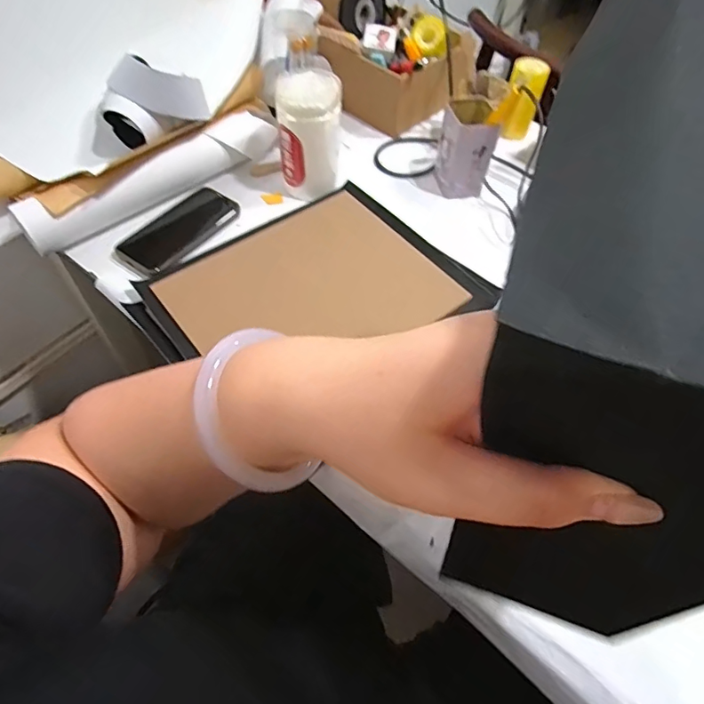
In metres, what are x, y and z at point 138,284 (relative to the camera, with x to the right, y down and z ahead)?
(-0.255, -0.080, 0.604)

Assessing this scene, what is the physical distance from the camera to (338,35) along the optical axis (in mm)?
763

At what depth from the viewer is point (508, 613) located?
43.5cm

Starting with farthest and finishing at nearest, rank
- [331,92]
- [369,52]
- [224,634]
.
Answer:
[369,52], [331,92], [224,634]

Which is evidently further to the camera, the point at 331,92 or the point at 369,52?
the point at 369,52

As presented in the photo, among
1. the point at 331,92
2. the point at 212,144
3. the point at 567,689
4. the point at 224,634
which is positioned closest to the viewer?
the point at 224,634

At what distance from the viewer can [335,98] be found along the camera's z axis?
629 millimetres

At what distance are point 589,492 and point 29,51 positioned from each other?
2.622 feet

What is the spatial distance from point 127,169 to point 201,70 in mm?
353

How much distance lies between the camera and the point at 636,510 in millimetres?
160

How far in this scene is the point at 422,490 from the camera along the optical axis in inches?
6.63

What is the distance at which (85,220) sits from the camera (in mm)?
638

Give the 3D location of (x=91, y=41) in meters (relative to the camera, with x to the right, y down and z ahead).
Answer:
(-0.365, -0.435, 0.710)

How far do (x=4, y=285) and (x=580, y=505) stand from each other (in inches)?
36.38

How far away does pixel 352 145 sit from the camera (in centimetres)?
81.5

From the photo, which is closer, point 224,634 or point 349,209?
point 224,634

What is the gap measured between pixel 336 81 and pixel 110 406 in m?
0.501

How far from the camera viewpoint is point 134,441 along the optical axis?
0.324 m

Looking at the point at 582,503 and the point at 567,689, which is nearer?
the point at 582,503

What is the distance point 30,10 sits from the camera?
23.36 inches

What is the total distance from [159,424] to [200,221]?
534 mm

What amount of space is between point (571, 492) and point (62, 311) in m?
0.983

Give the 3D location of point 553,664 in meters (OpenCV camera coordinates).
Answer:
(0.168, 0.260, 0.422)
